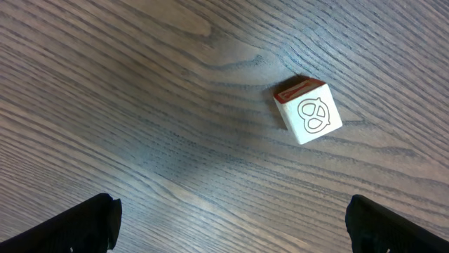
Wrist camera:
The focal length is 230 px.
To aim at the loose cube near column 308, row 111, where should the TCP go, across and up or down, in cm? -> Needs 5.2 cm right and 1.9 cm up to point at the loose cube near column 308, row 111.
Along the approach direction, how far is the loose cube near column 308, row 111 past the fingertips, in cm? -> Around 6.0 cm to go.
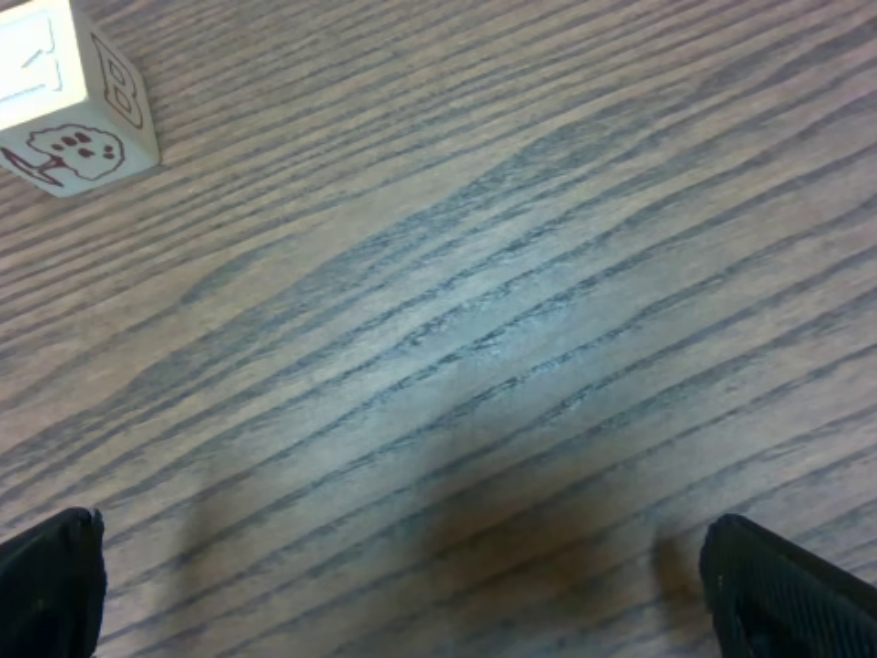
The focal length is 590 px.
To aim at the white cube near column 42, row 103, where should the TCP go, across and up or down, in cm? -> Needs 8.1 cm left and 6.2 cm up to point at the white cube near column 42, row 103.
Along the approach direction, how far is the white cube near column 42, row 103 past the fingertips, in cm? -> Around 6.2 cm to go.
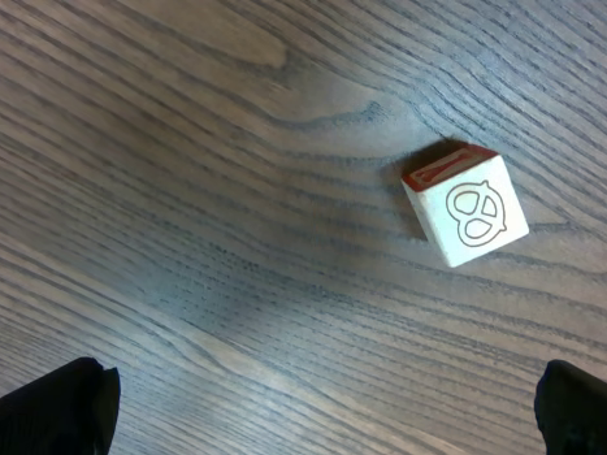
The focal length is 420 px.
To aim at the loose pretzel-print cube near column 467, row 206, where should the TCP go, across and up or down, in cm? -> Needs 5.2 cm right and 1.9 cm up to point at the loose pretzel-print cube near column 467, row 206.
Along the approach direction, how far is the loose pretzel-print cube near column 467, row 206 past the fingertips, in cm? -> Around 6.0 cm to go.
